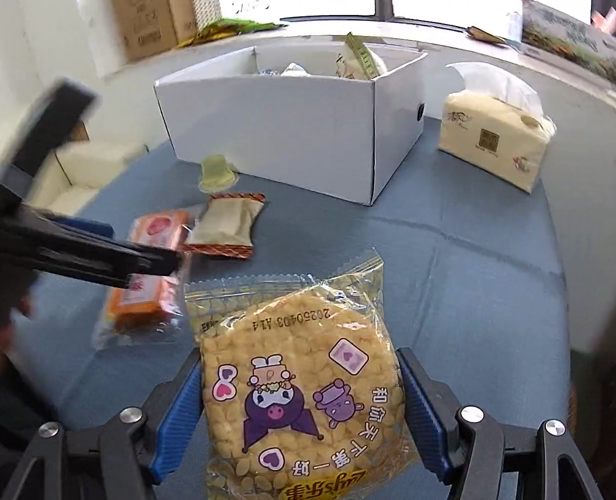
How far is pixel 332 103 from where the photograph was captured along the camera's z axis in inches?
9.02

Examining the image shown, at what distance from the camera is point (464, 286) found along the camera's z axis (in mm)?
212

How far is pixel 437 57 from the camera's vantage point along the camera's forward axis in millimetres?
376

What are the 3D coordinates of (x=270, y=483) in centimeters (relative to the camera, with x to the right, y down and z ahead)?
(-1.1, 7.4, 7.7)

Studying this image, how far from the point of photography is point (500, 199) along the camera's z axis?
0.931 feet

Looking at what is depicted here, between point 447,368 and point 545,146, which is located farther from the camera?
point 545,146

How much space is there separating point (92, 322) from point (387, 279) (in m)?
0.248

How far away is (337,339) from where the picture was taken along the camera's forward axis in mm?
107

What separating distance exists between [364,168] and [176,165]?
0.883 ft

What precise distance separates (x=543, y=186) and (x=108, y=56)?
1147 millimetres

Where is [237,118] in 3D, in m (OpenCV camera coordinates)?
(-0.072, -0.137, 0.293)

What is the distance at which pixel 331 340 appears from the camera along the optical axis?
0.107 metres

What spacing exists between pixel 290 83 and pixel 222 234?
14.2cm

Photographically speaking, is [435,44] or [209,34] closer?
[435,44]

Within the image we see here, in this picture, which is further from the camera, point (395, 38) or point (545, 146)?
point (395, 38)

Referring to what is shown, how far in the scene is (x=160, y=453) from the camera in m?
0.058

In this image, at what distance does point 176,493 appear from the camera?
0.123 m

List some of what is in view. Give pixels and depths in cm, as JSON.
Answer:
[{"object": "blue table", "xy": [480, 288], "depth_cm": 20.9}, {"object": "yellow snack bag", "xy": [300, 393], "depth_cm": 9.6}]
